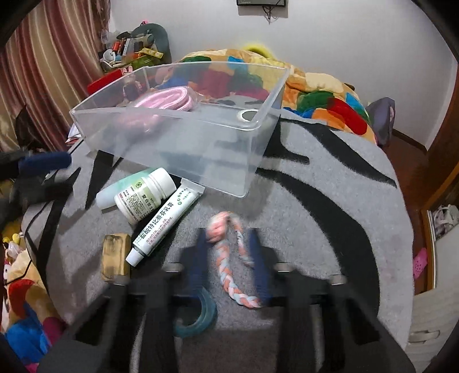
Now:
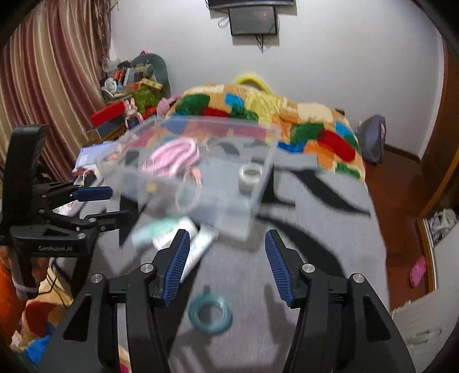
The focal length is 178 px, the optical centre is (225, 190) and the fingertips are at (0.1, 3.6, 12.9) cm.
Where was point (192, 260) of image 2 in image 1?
[166, 223]
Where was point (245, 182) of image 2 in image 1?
[243, 124]
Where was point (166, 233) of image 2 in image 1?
[134, 187]
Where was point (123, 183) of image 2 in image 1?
[102, 138]
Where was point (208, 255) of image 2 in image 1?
[189, 217]
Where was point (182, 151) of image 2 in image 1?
[170, 98]
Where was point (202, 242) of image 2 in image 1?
[182, 200]
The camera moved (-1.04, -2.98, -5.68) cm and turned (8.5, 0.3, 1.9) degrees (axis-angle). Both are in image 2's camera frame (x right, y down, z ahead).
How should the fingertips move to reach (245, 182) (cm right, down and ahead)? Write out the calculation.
Same point in image 1: (243, 124)
Lens distortion: small
Without the rotation = (243, 124) rotated by (-8.5, -0.3, -1.9) degrees = (240, 152)
Parallax in y = 152 − 182 = -30 px
Pixels from centre = 152 − 190 = -38 px
Depth = (focal length × move down − pixels from centre × move ahead) / parallax = (178 × (-2.98) − (-38) × (-5.68)) / (-30) = (-530.44 − 215.84) / (-30) = -746.28 / (-30) = 24.9 cm
Right of the camera = (x − centre x) × depth / focal length = (245 − 225) × 24.9 / 178 = 2.8 cm
Down from the camera = (y − centre y) × depth / focal length = (182 − 190) × 24.9 / 178 = -1.1 cm
From the fingertips = (right, down, depth) − fingertips = (2.8, -1.1, 24.9) − (0.1, 3.6, 12.9) = (2.7, -4.7, 12.0) cm
Is that point where the fingertips would close? no
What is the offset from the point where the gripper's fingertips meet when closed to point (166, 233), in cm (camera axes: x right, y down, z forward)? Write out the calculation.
Same point in image 1: (134, 187)
Lens distortion: too large to triangulate
Estimated depth ≈ 18.5 cm
Right of the camera ≈ -6.5 cm
Down from the camera ≈ 4.7 cm
From the fingertips = (right, down, depth) − fingertips = (-6.5, 4.7, 18.5) − (0.1, 3.6, 12.9) = (-6.6, 1.1, 5.6) cm
Is that point where the fingertips would close? no
